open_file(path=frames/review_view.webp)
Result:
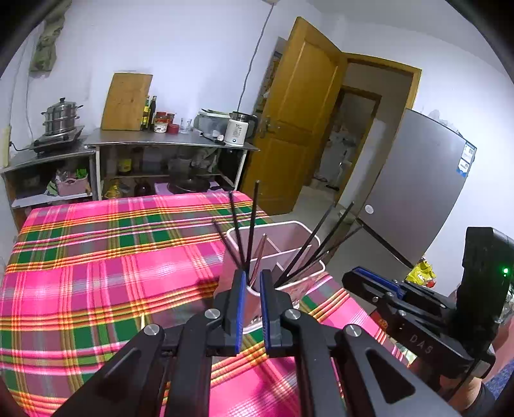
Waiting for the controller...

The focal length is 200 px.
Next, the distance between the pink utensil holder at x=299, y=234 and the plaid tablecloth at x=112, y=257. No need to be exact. 365 millimeters
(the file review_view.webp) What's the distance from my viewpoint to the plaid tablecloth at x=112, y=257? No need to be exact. 313 millimeters
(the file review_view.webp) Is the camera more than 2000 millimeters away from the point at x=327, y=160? yes
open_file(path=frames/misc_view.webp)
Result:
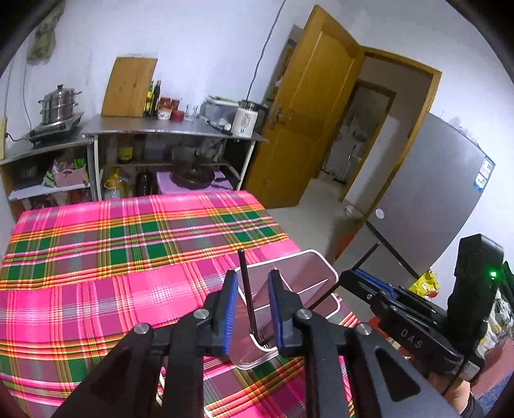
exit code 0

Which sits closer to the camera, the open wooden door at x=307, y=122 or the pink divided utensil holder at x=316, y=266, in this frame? the pink divided utensil holder
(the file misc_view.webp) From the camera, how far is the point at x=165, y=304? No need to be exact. 283 millimeters
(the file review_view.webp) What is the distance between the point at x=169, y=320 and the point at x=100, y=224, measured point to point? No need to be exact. 300 millimeters
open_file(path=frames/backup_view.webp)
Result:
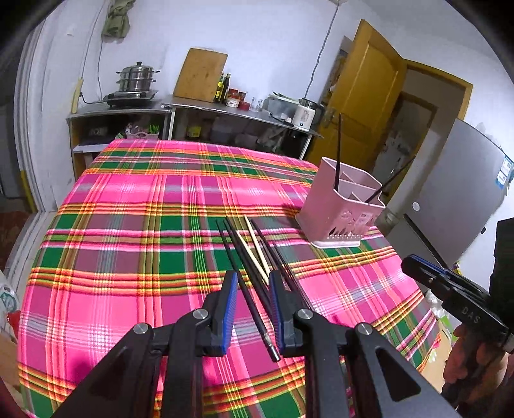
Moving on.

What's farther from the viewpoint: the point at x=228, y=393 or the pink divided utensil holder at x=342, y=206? the pink divided utensil holder at x=342, y=206
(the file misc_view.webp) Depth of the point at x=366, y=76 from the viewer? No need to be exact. 2051 millimeters
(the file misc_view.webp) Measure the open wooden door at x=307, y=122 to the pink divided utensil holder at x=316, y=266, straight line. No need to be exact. 1564 millimeters
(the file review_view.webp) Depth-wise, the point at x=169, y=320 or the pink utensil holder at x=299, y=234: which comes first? the point at x=169, y=320
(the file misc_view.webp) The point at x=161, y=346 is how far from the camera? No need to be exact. 60 millimeters
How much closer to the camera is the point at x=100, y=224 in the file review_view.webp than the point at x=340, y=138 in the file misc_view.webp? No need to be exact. 2831 millimeters
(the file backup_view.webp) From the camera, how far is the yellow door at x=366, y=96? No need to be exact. 1296 millimeters
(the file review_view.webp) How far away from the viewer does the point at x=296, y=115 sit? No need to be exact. 1503 millimeters
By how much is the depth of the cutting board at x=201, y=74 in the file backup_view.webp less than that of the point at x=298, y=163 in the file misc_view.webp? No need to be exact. 626 millimeters
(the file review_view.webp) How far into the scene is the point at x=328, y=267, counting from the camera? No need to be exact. 1363 millimeters
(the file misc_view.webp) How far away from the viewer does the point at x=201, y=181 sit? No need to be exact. 1289 millimeters
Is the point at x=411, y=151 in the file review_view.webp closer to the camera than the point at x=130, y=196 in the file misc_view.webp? yes
